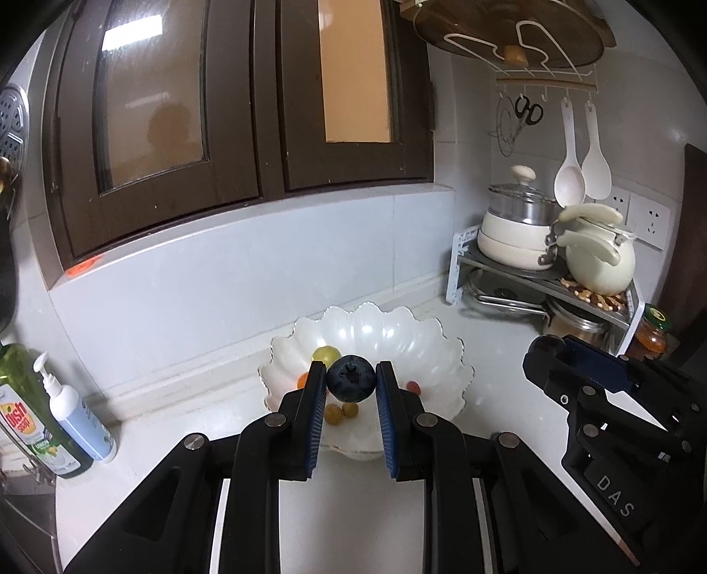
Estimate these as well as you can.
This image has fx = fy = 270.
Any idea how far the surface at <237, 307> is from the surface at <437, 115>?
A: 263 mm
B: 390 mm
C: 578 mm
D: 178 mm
C
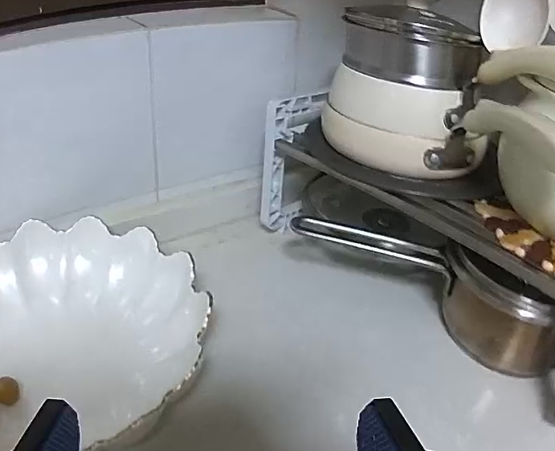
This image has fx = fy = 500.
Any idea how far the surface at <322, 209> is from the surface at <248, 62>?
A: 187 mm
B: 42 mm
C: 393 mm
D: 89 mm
A
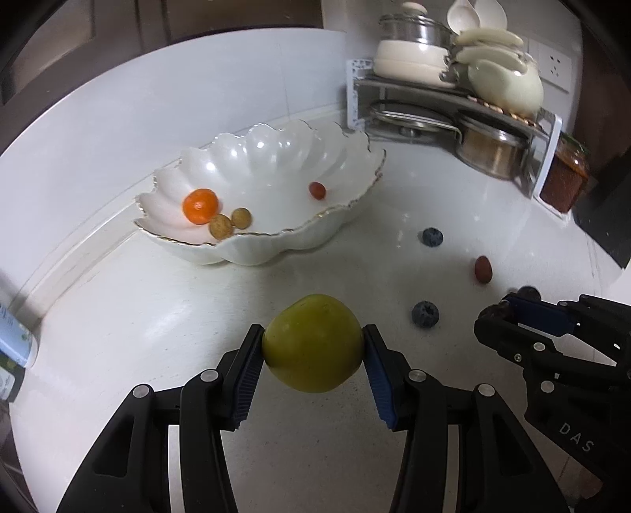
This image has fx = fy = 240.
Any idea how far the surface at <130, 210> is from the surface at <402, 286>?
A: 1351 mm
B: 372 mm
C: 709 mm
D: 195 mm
B
